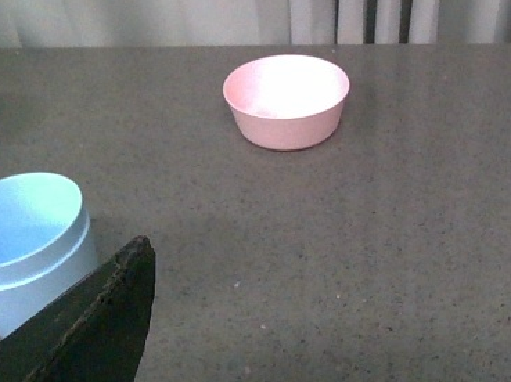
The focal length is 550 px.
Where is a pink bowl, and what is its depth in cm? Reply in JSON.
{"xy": [287, 100], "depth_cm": 57.7}
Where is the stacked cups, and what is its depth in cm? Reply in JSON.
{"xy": [10, 245], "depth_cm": 34.3}
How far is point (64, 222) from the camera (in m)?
0.35
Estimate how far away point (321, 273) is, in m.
0.39
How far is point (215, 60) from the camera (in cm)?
67.0
